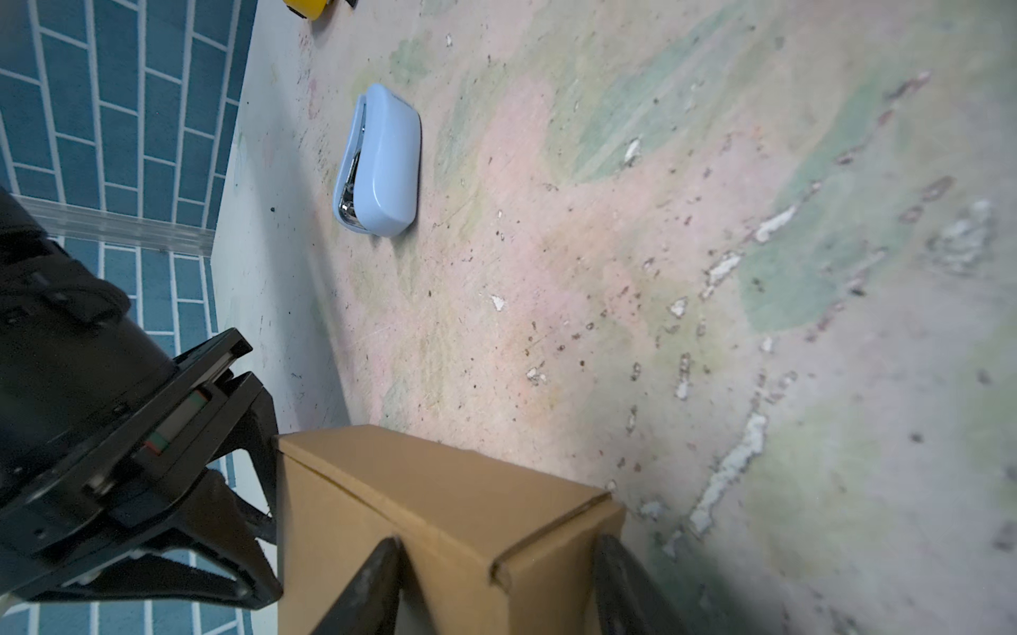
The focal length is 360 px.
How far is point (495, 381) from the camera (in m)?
0.14
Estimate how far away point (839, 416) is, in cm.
7.2
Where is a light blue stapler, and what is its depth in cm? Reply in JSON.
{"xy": [379, 164], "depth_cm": 15.6}
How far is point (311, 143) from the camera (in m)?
0.27
